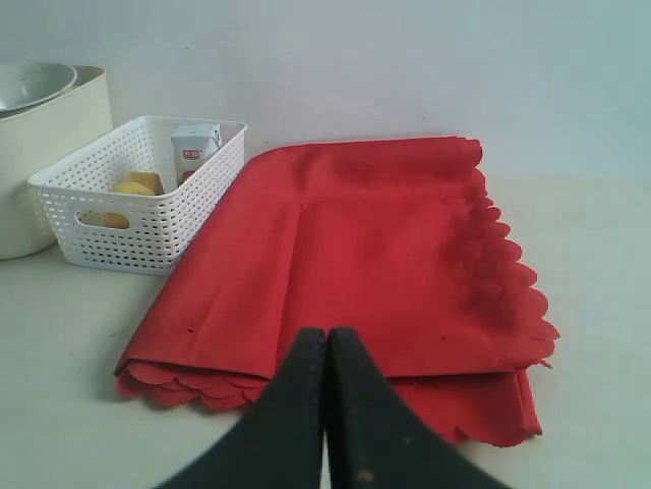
What's the z-distance of the spot at (381, 433) from the camera, in cm? Round it.
=> 7 cm.
Which one is closer up, the spot at (248, 380) or the spot at (625, 129)?
=> The spot at (248, 380).
Compute the depth of the spot at (49, 77) in camera coordinates. Measure in cm. Round it.
=> 58 cm.
Estimate the true distance between the spot at (49, 77) and the spot at (248, 380). Measure in cm. Round it.
=> 44 cm.
